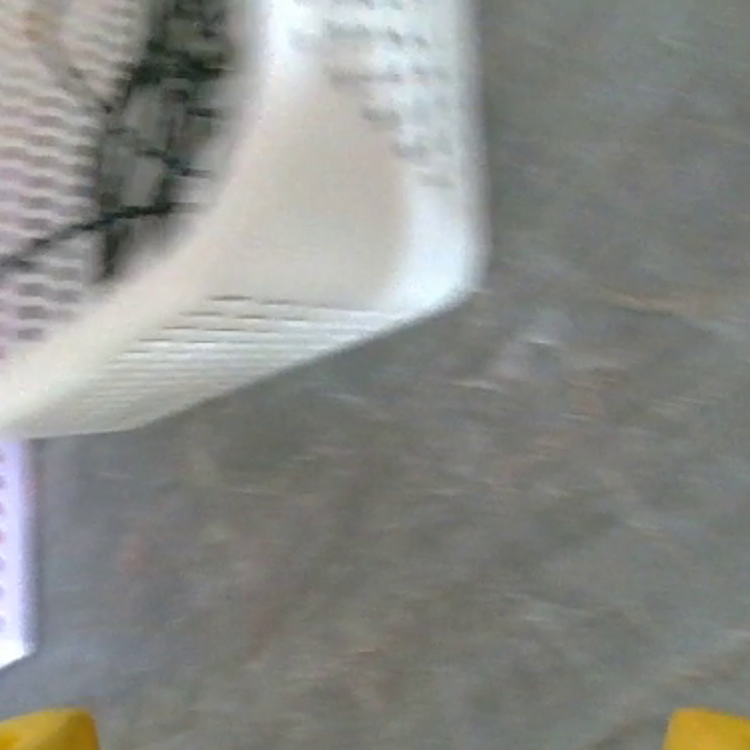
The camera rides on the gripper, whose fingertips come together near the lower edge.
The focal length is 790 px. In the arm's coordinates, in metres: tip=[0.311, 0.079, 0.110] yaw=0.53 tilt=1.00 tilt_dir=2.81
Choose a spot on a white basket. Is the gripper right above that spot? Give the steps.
White basket: pixel (327, 223)
Going straight down, the gripper lands at: (721, 703)
Offset right in the image ~ -0.036 m
Offset up in the image ~ 0.093 m
Image right, in the arm's axes = (cos(yaw), sin(yaw)) = (cos(0.53), sin(0.53)) = (0.863, 0.506)
Image up, in the arm's axes = (-sin(yaw), cos(yaw)) = (-0.506, 0.863)
Move = offset right * image right + offset up * image up = -0.036 * (0.863, 0.506) + 0.093 * (-0.506, 0.863) = (-0.078, 0.062) m
Target = tip + move = (0.311, 0.079) + (-0.078, 0.062) = (0.233, 0.141) m
Distance to move = sqrt((-0.078)**2 + 0.062**2) = 0.100 m
Lined up (within 0.02 m)? 0.100 >= 0.02, so no
